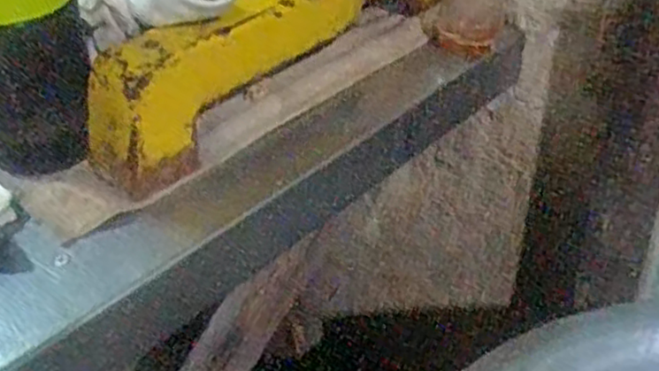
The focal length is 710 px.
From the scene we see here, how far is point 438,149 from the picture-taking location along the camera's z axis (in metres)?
0.78

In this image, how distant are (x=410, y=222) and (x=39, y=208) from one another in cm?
54.7

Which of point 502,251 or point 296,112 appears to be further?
point 502,251

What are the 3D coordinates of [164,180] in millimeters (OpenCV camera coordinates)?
(-103, -3, 441)

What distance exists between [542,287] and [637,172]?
0.21 metres

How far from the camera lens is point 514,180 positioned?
0.73m

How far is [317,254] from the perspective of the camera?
68.2cm

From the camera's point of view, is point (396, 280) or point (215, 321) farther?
point (396, 280)

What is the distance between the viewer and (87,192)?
42.5 cm

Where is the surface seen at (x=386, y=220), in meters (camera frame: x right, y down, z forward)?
(0.074, 0.045, 0.917)

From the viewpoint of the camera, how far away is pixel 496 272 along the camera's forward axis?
814 millimetres

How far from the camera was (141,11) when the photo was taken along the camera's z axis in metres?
0.43

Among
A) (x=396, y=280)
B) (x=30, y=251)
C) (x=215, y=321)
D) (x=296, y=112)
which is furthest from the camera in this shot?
(x=396, y=280)

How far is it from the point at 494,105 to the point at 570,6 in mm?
130

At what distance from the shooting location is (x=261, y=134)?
488 millimetres

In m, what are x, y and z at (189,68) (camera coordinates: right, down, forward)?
(-0.083, -0.070, 0.418)

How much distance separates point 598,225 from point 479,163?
151 mm

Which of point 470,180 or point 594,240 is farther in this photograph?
point 470,180

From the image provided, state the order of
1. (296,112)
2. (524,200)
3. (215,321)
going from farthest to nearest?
1. (524,200)
2. (215,321)
3. (296,112)

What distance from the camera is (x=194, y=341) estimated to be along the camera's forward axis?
64.3 cm

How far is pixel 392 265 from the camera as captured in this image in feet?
3.13

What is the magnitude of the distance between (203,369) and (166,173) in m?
0.26

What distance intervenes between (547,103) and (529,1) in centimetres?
9.5
